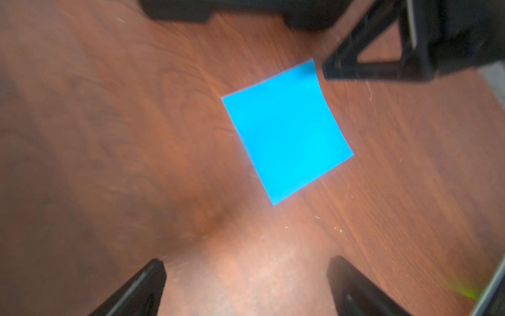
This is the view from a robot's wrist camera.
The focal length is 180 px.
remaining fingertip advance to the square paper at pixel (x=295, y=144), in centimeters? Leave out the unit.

12.2

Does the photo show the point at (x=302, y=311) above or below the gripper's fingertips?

below

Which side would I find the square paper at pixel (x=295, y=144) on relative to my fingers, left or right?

right

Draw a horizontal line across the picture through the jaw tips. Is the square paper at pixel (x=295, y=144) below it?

no

